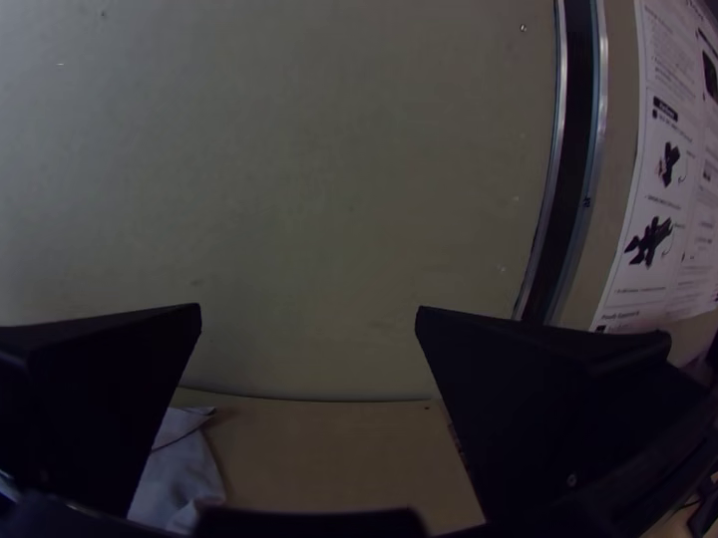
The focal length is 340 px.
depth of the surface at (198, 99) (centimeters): 34.1
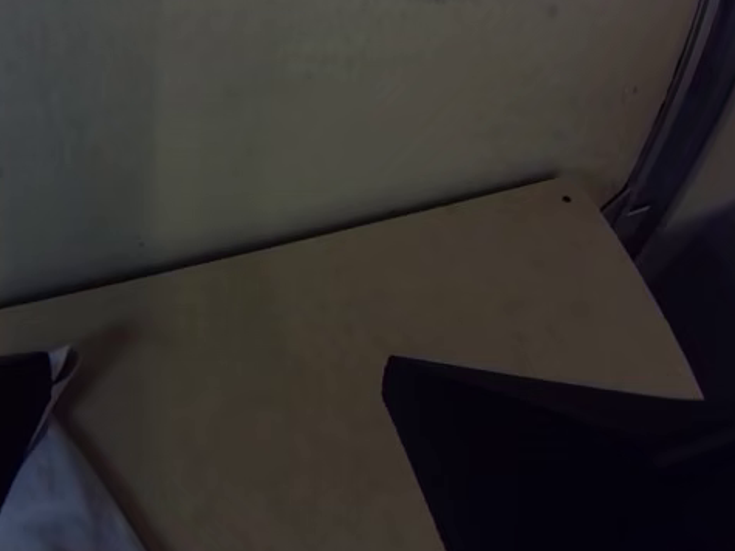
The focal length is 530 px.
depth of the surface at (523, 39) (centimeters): 27.9
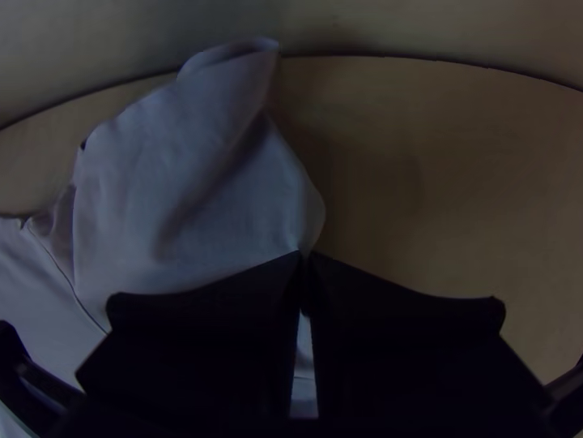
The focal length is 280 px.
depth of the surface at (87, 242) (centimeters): 13.1
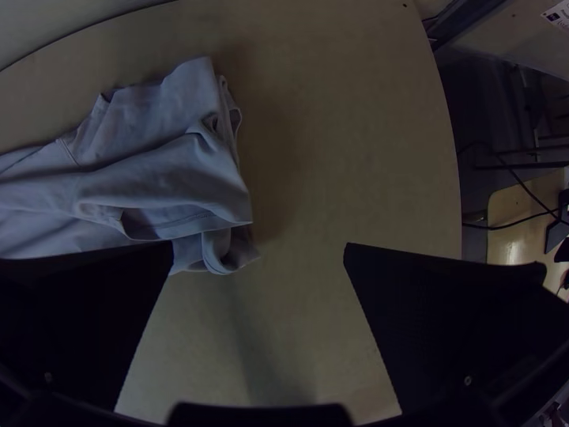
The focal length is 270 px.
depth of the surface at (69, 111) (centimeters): 24.6
